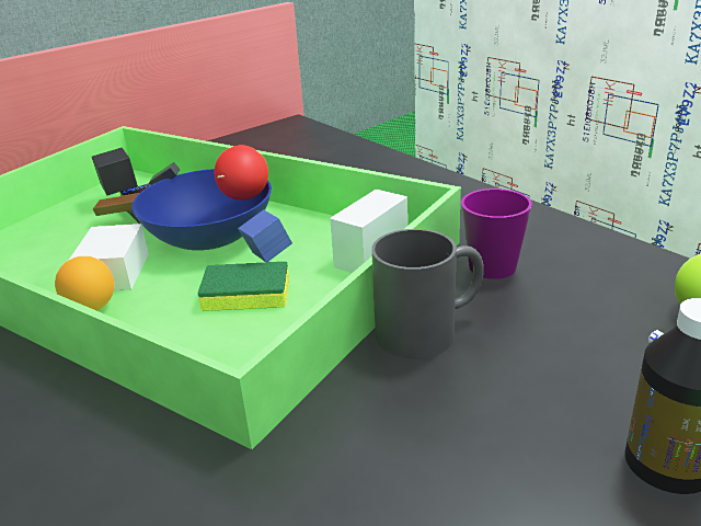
Estimate the camera's range to the sponge near (244, 286). (Unit: inches) Just the number. Answer: 28.6
If I'm looking through this camera, how far away is the box near (117, 251) (inches)? Just the number. Answer: 30.3
camera to the mug near (418, 292) distance pls
(Unit: inches) Just the number. Answer: 24.0
For the spot at (30, 209) and the bottle near (685, 400), which is farther from the camera? Answer: spot at (30, 209)
Find the distance between the spot at (49, 111) and the camera. (Unit: inches) Just the number. Answer: 41.1
What's the z-distance of the spot at (206, 157) from the camera (inches)? Just the number. Answer: 39.7
Q: distance between the box near (117, 251) and the bottle near (685, 400) (inches)? Just the number. Answer: 23.2
Guess how far the spot at (343, 213) is from the lens. (Unit: inches) Just the number. Answer: 30.6
